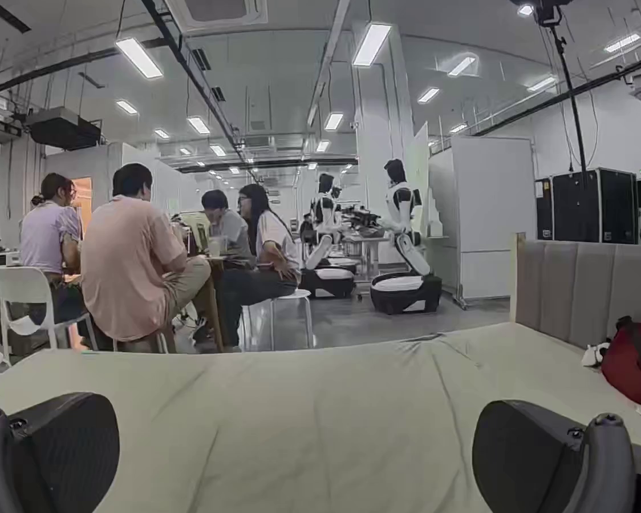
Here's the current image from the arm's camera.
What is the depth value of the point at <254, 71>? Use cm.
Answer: 656.5 cm
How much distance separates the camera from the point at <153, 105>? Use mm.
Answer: 6500 mm
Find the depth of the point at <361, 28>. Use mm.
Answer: 5339 mm
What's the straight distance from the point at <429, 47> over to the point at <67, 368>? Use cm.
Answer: 790.9 cm
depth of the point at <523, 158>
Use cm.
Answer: 299.7 cm
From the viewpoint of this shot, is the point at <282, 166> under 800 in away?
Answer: Yes
